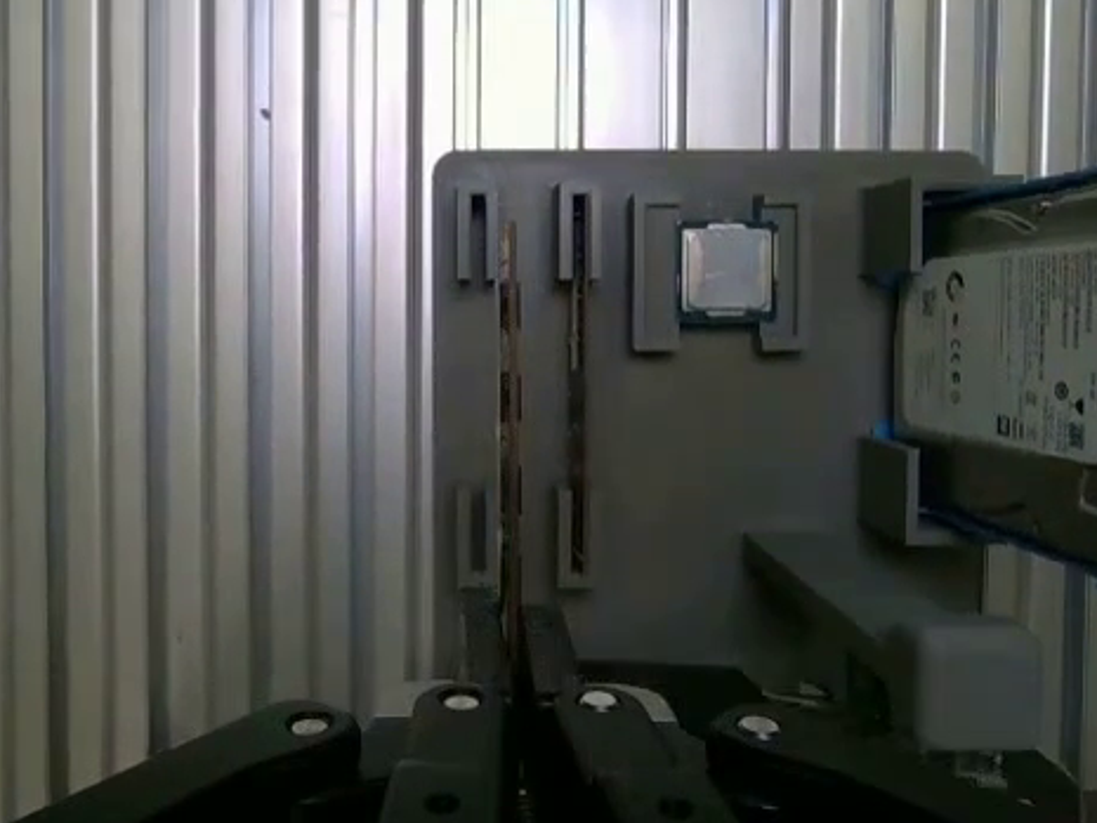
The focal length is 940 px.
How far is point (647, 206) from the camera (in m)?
0.337
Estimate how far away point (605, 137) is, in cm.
35.1
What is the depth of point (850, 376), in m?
0.346
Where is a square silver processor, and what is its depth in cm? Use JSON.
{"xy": [727, 258], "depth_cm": 33.4}
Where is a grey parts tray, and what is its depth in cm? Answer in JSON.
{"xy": [715, 430], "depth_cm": 34.8}
